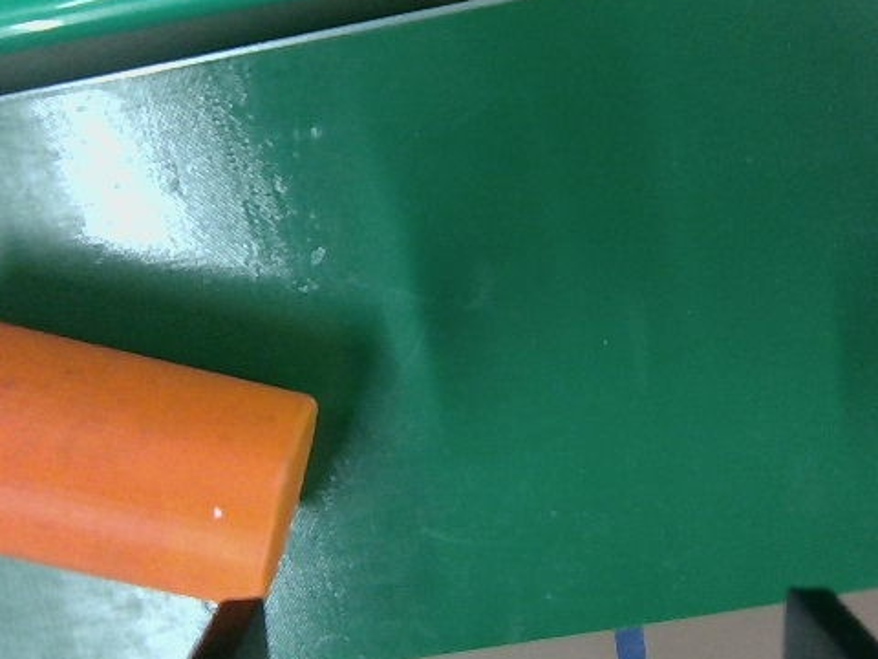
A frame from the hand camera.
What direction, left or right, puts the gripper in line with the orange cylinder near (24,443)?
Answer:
Left.
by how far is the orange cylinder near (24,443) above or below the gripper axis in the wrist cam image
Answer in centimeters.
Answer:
Up: 3.2 centimetres.
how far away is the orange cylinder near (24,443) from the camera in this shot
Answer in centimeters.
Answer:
15.7 centimetres.
